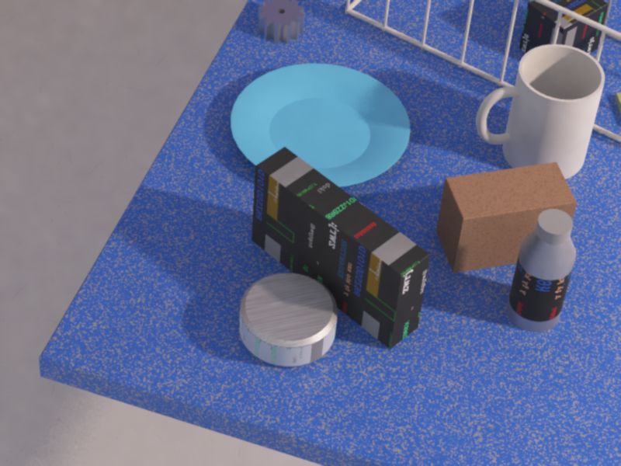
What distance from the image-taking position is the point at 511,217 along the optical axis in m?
1.481

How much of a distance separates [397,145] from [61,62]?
1.265 meters

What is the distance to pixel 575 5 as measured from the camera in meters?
1.696

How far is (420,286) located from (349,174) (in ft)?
0.649

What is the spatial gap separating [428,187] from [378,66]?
179mm

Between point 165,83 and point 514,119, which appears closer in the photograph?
point 514,119

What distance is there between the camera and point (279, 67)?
169.8 centimetres

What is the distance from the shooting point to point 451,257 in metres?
1.516

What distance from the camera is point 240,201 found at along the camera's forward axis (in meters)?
1.565

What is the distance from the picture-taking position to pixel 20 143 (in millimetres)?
2616

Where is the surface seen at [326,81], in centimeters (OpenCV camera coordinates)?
(1.6, -15.3, 167.1)

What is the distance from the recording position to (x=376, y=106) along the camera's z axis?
165.1 centimetres

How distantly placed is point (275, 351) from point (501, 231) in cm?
24.1

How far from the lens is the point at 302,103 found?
1.657m

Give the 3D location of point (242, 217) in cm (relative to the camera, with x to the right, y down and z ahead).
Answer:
(-6.4, -1.5, 155.1)

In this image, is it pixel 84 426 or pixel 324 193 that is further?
pixel 84 426

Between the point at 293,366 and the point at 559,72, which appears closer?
the point at 293,366

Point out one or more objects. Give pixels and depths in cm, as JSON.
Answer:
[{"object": "plate", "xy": [323, 120], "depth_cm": 164.2}, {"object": "mug", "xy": [544, 116], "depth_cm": 155.0}]
